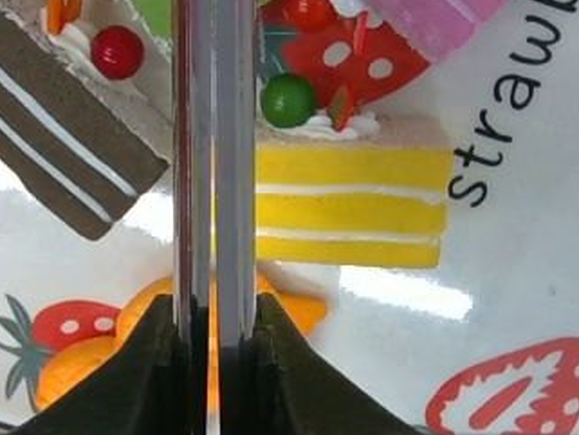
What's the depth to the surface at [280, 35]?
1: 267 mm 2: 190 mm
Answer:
2
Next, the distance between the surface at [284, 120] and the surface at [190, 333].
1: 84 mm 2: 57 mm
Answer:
1
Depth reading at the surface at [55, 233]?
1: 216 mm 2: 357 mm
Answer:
1
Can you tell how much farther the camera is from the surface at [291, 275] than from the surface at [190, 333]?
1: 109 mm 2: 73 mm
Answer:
1
